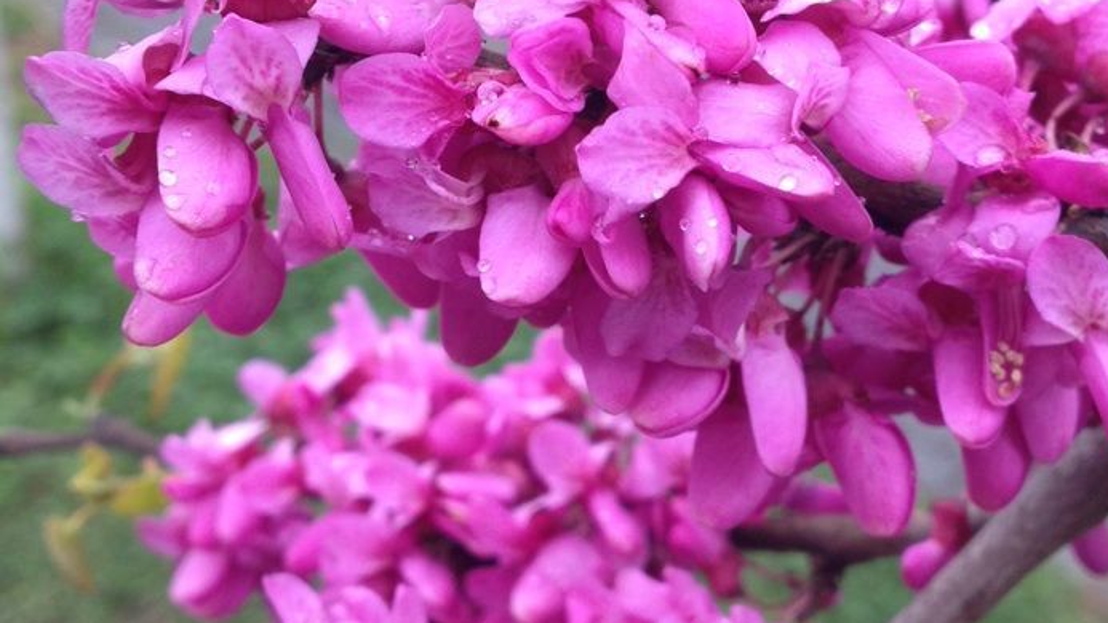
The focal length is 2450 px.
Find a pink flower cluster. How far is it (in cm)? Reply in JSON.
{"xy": [424, 483], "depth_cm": 33.7}
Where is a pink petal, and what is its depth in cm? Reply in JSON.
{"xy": [309, 179], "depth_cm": 23.7}
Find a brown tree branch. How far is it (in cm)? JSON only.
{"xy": [1097, 232], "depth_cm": 25.2}
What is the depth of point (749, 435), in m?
0.264
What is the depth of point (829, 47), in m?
0.239
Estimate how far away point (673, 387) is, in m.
0.252
